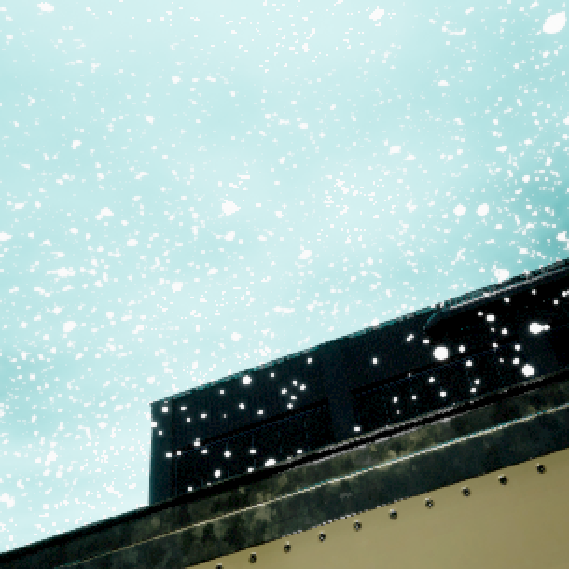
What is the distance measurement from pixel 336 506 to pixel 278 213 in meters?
12.7

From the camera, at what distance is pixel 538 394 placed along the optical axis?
1993 mm

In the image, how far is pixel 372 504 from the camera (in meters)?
2.03

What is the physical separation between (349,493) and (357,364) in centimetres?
2385

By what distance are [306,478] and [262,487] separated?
166mm

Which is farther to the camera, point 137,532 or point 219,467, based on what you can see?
point 219,467

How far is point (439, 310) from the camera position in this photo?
2398cm

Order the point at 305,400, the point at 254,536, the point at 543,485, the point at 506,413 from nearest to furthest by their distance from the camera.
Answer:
1. the point at 543,485
2. the point at 506,413
3. the point at 254,536
4. the point at 305,400

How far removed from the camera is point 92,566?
7.69 feet

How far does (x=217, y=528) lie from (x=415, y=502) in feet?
2.22

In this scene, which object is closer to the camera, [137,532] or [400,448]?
[400,448]

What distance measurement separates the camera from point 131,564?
2.29 metres

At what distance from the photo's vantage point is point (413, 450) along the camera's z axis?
82.4 inches

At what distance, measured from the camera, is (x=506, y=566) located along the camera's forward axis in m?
1.81

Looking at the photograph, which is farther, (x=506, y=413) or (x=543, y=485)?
(x=506, y=413)

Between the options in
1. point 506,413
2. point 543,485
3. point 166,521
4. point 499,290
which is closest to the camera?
point 543,485

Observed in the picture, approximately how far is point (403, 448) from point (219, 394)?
26.1 meters

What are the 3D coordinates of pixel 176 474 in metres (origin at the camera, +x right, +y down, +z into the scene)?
(-4.15, 7.57, 26.96)

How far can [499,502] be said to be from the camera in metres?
1.88

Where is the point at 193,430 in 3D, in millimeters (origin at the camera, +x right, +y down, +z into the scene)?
(-3612, 5967, 27464)

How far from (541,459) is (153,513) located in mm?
1375

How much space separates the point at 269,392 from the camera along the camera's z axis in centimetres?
2674

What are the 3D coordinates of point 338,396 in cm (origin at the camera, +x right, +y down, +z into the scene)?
(237, 440, 2511)
